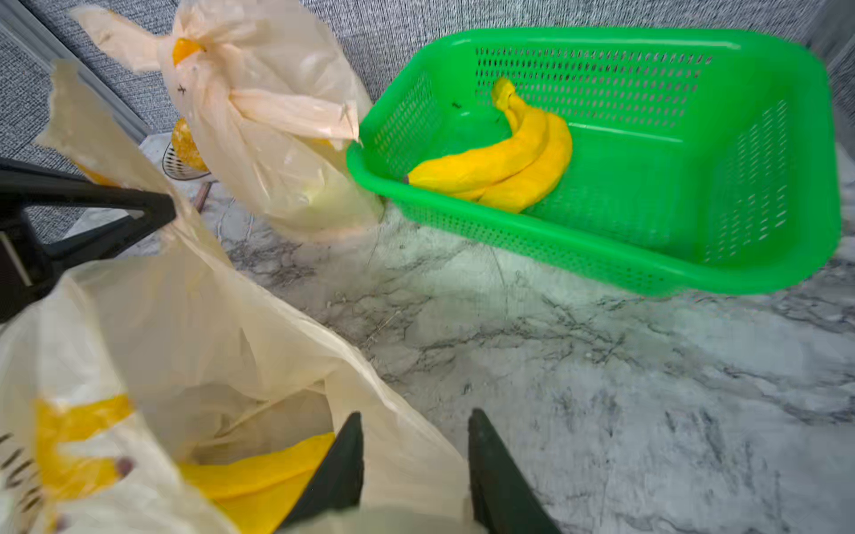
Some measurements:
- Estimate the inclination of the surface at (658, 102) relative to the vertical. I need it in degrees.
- 8°.
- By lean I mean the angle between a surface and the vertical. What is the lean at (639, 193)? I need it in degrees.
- 87°.
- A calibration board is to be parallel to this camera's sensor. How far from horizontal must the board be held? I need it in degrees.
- 33°.
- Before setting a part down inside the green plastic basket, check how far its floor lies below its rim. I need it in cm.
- 9.8 cm.
